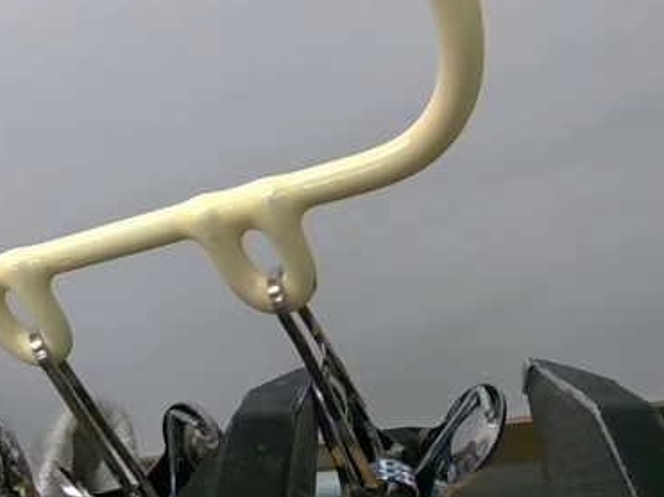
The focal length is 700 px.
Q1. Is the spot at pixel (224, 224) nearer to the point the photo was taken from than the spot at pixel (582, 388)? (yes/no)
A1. No

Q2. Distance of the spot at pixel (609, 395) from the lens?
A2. Around 8.2 centimetres

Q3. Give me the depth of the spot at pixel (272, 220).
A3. Around 11.5 centimetres

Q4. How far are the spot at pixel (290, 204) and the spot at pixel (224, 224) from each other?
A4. Around 1.2 centimetres

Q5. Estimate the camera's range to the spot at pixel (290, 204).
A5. Around 11.3 centimetres

